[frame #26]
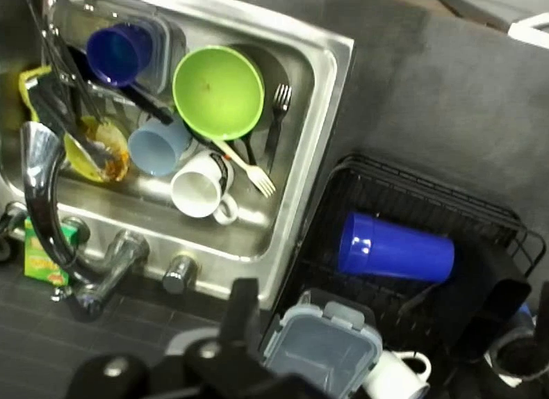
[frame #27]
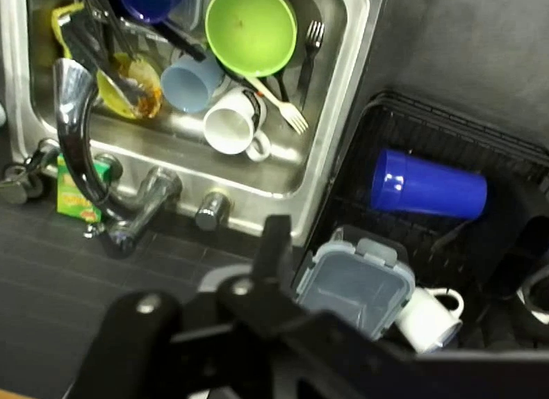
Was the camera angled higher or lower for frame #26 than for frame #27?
higher
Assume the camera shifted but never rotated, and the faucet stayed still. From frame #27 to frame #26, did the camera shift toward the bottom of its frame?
no
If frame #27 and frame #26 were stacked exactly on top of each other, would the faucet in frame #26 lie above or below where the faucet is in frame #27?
below
